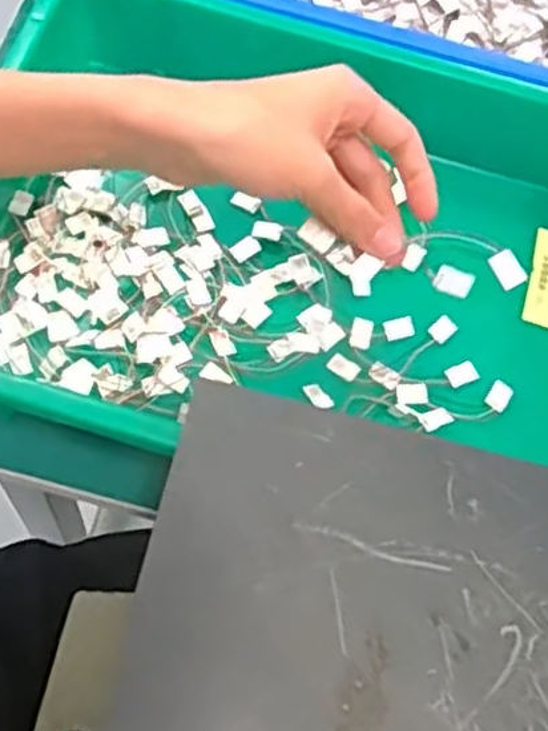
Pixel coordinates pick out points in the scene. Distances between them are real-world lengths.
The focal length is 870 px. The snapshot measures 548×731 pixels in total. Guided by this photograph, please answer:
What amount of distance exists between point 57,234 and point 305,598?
28.0cm

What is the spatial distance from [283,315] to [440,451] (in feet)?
0.519

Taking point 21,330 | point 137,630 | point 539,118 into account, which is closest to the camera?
point 137,630

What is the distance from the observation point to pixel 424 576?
15.36 inches

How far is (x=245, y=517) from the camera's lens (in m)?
0.391

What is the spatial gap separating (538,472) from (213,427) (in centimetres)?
15.3

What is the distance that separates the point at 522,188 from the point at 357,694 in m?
0.372

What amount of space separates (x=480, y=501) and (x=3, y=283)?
304 millimetres

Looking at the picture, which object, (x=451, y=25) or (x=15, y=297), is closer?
(x=15, y=297)

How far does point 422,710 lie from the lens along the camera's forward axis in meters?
0.369

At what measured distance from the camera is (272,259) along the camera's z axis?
1.795ft

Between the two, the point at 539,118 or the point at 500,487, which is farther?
the point at 539,118

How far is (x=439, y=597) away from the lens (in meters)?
0.387

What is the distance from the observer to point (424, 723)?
367mm

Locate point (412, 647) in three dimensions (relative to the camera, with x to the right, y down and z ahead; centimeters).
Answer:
(5.8, 11.9, 37.9)

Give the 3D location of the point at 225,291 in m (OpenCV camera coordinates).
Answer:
(-0.030, -0.046, 0.531)

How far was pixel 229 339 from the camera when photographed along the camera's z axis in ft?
1.714

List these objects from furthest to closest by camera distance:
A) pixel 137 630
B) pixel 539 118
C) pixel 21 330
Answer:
1. pixel 539 118
2. pixel 21 330
3. pixel 137 630

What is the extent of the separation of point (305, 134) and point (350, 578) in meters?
0.199

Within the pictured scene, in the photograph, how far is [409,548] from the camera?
1.290 feet

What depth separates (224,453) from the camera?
15.69 inches

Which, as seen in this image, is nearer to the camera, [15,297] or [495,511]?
[495,511]

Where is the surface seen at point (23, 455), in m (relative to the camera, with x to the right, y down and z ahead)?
(-0.146, 0.052, 0.502)
